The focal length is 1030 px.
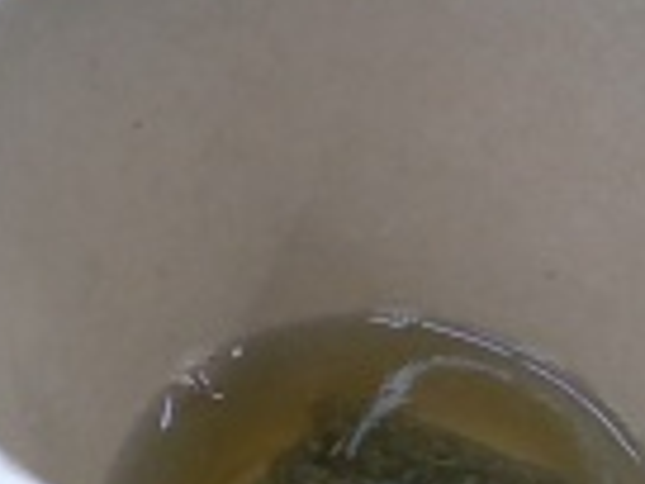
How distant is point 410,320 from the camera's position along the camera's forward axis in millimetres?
140

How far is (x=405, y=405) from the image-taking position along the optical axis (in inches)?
5.15

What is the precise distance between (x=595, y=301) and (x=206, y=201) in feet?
0.15

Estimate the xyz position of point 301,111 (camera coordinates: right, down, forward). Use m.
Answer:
(-0.002, -0.014, 0.111)

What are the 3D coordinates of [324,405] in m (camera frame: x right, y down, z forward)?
(0.000, 0.021, 0.130)

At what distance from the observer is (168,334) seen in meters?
0.12

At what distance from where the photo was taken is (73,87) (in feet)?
0.29

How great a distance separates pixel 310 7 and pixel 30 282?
1.46 inches

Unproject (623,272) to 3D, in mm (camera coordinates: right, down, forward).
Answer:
(32, 3, 111)

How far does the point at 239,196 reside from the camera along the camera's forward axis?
116 millimetres

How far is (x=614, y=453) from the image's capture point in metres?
0.12

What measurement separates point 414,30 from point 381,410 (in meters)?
0.05

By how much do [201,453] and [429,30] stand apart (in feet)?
0.18

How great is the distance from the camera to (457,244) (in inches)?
5.01

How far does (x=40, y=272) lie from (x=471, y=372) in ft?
0.21

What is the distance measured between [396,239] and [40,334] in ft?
0.17

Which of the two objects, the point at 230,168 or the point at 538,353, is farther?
the point at 538,353

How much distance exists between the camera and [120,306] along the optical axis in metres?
0.11

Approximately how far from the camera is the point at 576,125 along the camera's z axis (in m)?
0.10
